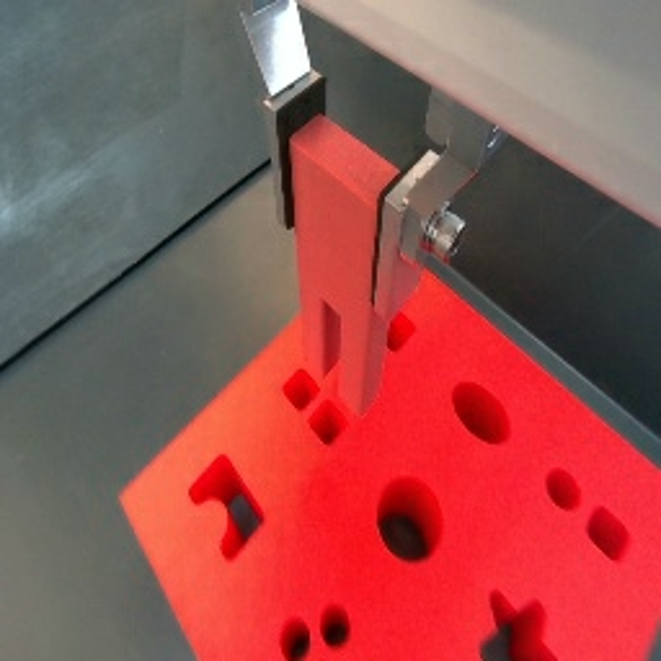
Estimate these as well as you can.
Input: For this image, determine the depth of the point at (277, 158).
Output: 133mm
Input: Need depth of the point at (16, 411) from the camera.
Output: 312mm
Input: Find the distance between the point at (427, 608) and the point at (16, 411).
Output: 317mm
